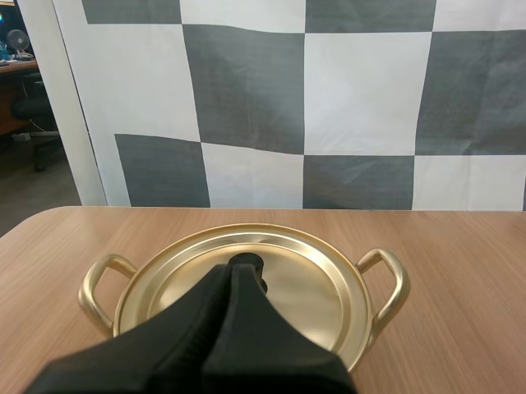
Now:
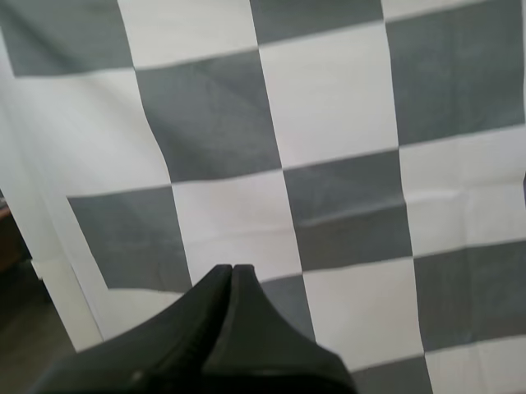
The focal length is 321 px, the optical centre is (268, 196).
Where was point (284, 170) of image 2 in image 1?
out of view
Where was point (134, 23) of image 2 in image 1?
out of view
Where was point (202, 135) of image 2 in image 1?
out of view
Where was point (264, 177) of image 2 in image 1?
out of view
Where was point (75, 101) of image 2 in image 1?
out of view
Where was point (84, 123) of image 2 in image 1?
out of view
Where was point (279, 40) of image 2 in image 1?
out of view
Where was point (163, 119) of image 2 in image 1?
out of view
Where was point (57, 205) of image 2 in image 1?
out of view
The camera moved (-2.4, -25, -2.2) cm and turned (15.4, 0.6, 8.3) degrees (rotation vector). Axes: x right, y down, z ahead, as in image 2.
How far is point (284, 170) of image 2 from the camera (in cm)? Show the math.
Same point in image 1: out of view, so can't triangulate
Estimated depth ~ 43.1 cm
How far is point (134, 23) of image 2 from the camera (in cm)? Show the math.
Same point in image 1: out of view, so can't triangulate
Estimated depth ~ 39.7 cm
